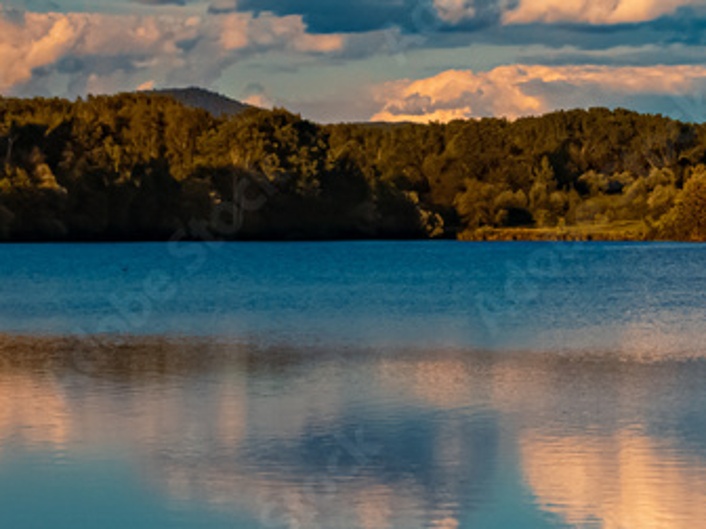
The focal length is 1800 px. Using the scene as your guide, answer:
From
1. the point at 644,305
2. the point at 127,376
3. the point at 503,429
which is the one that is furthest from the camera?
the point at 644,305

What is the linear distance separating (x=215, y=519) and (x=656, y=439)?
9.28 metres

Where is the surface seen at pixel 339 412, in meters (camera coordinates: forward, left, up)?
(30.48, 0.23, -2.49)

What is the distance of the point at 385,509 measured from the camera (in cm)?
2015

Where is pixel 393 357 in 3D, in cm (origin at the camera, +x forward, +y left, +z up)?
(4306, -98, -222)

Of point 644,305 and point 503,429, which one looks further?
point 644,305

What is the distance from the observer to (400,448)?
25540mm

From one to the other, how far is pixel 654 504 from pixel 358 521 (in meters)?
3.54

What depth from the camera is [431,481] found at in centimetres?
2234

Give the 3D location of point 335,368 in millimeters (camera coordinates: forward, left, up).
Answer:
(39595, 390, -2275)

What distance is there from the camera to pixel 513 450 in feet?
83.3

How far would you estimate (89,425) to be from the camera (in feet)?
92.9

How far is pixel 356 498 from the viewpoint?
20964 mm

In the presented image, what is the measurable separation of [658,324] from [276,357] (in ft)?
68.6

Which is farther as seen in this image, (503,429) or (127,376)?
(127,376)

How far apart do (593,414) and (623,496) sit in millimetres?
9138

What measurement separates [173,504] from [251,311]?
44.8m

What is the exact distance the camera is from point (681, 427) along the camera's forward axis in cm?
2846

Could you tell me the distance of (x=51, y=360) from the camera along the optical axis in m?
41.4

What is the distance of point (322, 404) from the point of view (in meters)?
31.9

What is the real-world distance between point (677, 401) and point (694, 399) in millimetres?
611

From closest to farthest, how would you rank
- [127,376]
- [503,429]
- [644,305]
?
[503,429] < [127,376] < [644,305]
